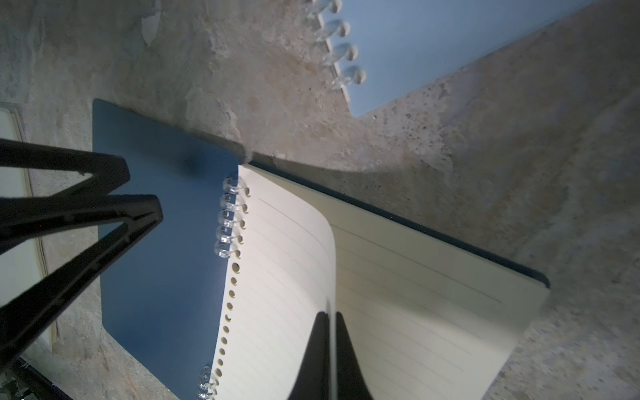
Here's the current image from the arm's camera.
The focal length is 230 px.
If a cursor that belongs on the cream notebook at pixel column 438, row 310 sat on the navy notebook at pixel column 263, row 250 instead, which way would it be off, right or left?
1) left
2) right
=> 1
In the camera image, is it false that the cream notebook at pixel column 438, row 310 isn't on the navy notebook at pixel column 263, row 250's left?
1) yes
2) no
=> 2
